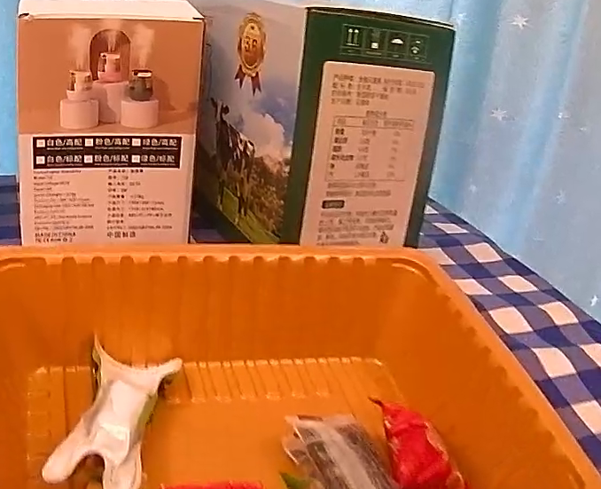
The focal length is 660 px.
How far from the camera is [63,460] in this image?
0.852 ft

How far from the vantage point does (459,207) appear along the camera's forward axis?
3.007 ft

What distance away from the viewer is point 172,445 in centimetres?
31.7

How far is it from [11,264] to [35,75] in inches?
6.88

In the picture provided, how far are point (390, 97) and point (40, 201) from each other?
26.9cm

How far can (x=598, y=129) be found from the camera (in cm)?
85.7

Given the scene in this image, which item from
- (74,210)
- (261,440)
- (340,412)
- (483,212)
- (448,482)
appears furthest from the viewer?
(483,212)

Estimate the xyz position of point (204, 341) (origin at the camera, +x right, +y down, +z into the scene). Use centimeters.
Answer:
(-5.5, 5.5, 37.6)

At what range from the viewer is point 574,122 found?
85.7cm

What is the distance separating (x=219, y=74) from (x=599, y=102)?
581mm

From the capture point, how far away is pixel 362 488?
0.287m

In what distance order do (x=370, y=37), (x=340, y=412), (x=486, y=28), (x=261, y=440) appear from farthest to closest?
(x=486, y=28) → (x=370, y=37) → (x=340, y=412) → (x=261, y=440)

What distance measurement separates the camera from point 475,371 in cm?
34.5

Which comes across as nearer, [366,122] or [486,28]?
[366,122]

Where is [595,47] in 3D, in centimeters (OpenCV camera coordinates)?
(40.9, -27.4, 81.3)

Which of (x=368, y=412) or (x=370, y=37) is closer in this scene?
(x=368, y=412)

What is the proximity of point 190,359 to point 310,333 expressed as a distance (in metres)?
0.075

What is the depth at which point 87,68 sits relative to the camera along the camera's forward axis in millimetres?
446

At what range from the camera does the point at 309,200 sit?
46.7 cm

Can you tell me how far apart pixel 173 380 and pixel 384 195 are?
0.220 metres

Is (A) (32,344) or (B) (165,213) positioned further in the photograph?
(B) (165,213)

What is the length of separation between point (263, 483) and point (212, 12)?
1.248 ft

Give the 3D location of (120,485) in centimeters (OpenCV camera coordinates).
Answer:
(-7.4, 10.1, 25.8)
